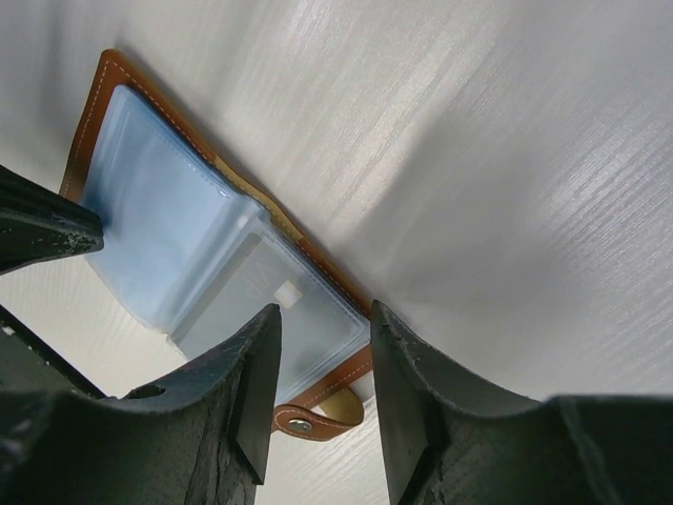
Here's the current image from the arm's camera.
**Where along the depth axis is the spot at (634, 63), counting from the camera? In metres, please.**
The camera is 0.101 metres from the spot at (634, 63).

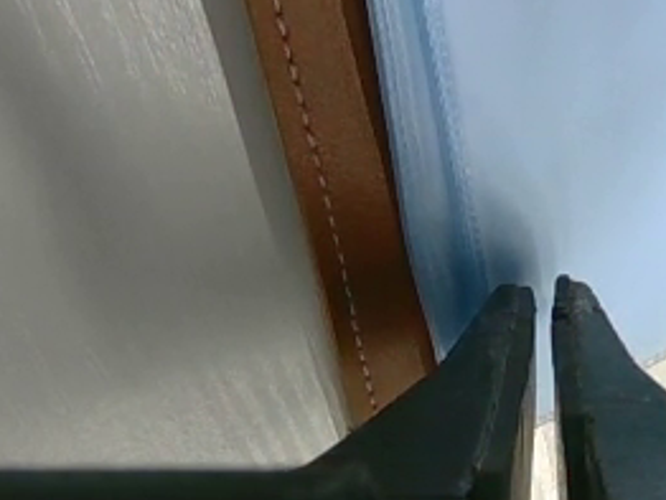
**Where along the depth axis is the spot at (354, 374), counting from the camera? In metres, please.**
The camera is 0.143 metres from the spot at (354, 374).

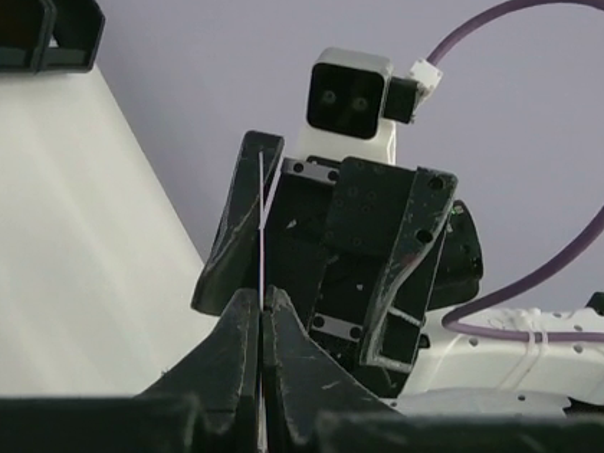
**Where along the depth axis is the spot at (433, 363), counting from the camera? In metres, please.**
The camera is 0.415 metres from the spot at (433, 363).

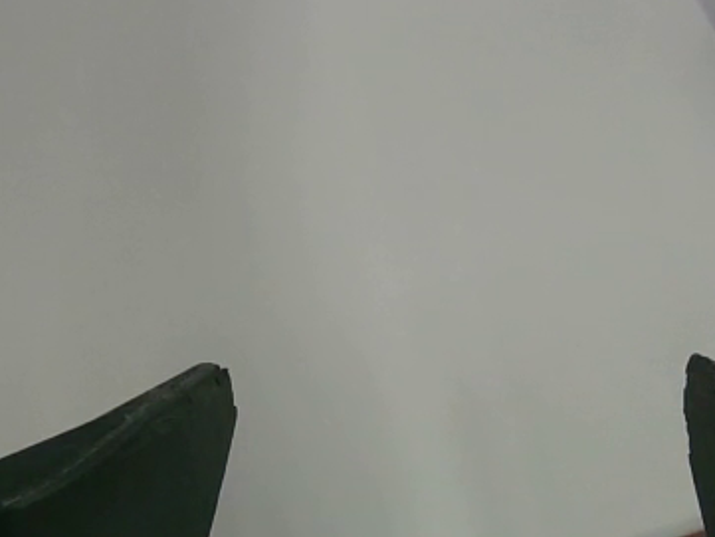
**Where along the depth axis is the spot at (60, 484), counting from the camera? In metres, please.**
The camera is 0.091 metres from the spot at (60, 484).

